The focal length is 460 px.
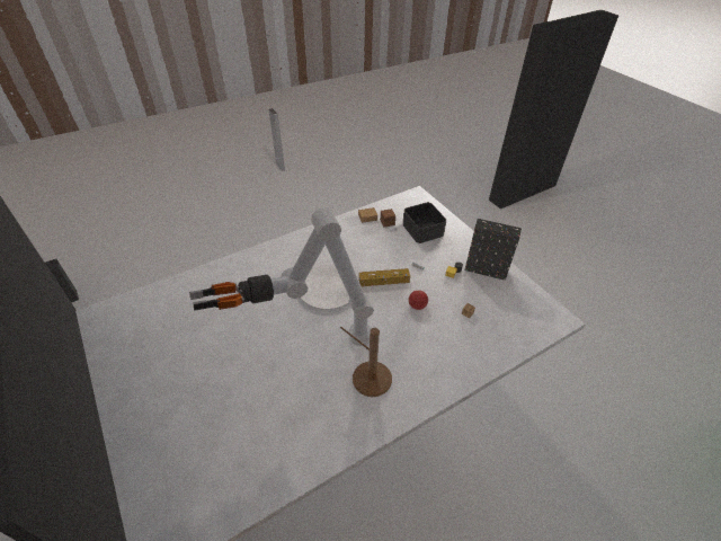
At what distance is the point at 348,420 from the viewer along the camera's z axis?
136.0cm

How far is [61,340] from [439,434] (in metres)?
1.618

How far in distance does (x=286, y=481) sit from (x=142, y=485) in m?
0.384

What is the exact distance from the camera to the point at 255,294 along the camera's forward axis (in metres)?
1.218

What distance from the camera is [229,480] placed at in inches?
48.64

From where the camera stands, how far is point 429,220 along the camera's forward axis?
2.028 metres

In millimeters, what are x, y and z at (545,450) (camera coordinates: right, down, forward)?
(862, 836, 2132)

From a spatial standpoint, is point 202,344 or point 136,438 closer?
point 136,438

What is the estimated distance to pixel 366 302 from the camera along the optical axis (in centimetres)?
143.5

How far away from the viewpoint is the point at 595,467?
2079 mm

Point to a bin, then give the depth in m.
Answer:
(424, 219), 2.034 m

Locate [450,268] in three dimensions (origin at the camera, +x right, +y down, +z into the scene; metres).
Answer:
(0.349, -0.007, 1.783)

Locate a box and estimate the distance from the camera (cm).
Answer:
(492, 248), 169.1 cm

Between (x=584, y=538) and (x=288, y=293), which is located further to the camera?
(x=584, y=538)

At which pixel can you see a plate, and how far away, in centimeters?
[325,287], 173.3 centimeters

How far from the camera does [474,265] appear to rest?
177.6 centimetres

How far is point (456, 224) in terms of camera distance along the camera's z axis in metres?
2.013

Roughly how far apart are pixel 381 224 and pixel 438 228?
10.10 inches

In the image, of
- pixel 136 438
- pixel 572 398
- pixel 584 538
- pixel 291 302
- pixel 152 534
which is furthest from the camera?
pixel 572 398

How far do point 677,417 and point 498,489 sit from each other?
1.016 meters
